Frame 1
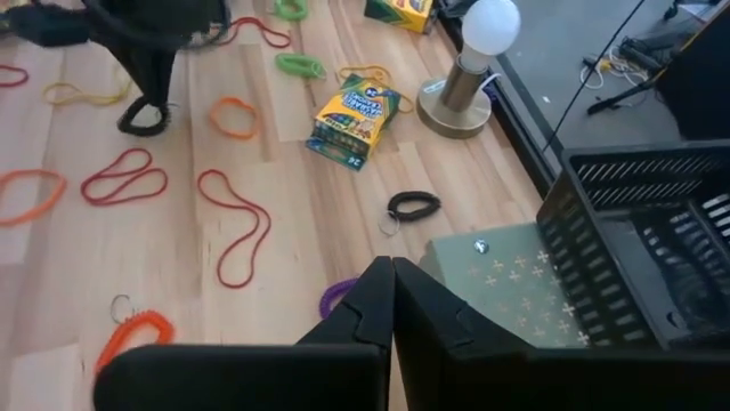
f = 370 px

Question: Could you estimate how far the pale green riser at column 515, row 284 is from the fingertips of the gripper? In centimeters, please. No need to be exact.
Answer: 13 centimetres

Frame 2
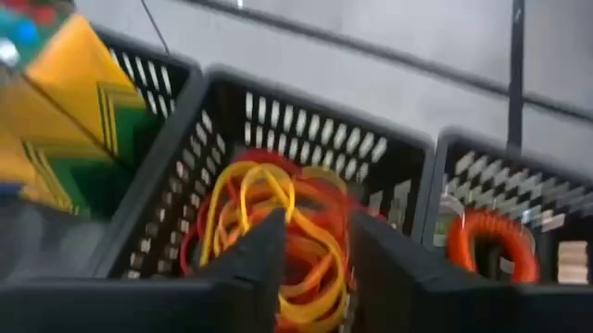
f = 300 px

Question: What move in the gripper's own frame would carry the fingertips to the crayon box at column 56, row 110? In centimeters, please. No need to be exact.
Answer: left 9 centimetres, up 4 centimetres, back 0 centimetres

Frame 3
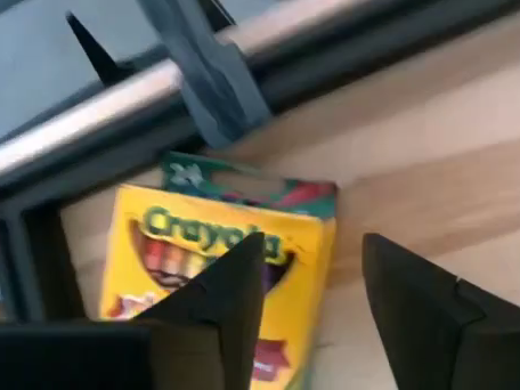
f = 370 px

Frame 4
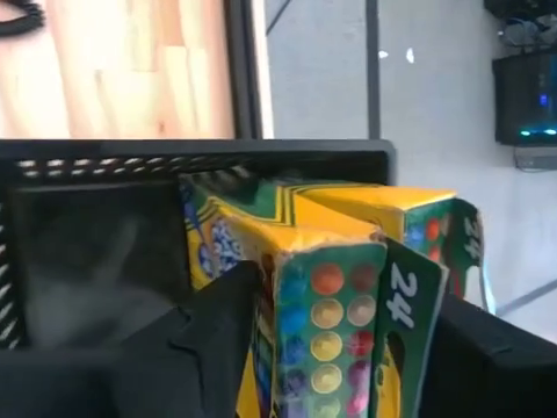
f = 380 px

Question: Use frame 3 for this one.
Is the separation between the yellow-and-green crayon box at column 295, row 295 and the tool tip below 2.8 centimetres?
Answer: yes

